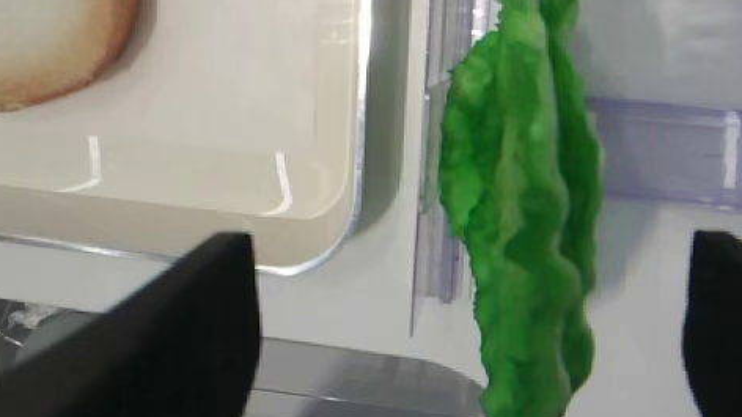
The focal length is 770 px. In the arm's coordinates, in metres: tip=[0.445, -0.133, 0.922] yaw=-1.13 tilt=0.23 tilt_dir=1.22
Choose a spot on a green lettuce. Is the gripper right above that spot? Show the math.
Green lettuce: pixel (525, 197)
Spot straight below the gripper: (485, 242)
Error right in the picture ≈ 0.008 m
Error up in the picture ≈ 0.010 m
Picture right, in the arm's axes = (cos(yaw), sin(yaw)) = (cos(-1.13), sin(-1.13)) = (0.427, -0.904)
Picture up, in the arm's axes = (-sin(yaw), cos(yaw)) = (0.904, 0.427)
Move = error right × picture right + error up × picture up = 0.008 × (0.427, -0.904) + 0.010 × (0.904, 0.427) = (0.012, -0.003) m
New position = tip + move = (0.445, -0.133) + (0.012, -0.003) = (0.457, -0.136) m
Length of the move = √(0.012² + (-0.003)²) = 0.012 m
Lined up (within 0.02 m)? 0.012 < 0.02, so yes
